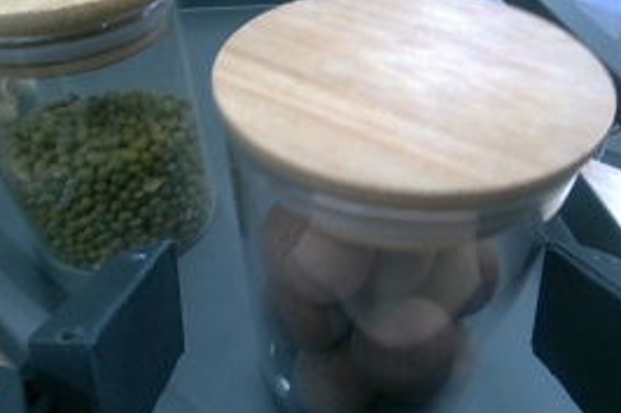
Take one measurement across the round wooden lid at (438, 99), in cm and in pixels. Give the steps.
True span ≈ 6.4 cm
Edges: (215, 99), (615, 99)
Span in the image = 615 − 215 = 400 px
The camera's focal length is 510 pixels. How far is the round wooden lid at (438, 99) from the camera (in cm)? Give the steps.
Depth = focal length × true span / span in the image = 510 × 6.4 / 400 = 8.2 cm
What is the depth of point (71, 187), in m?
0.141
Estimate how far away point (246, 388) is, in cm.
14.2
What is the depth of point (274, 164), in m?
0.074
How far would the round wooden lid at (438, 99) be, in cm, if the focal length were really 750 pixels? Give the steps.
Depth = focal length × true span / span in the image = 750 × 6.4 / 400 = 12.0 cm
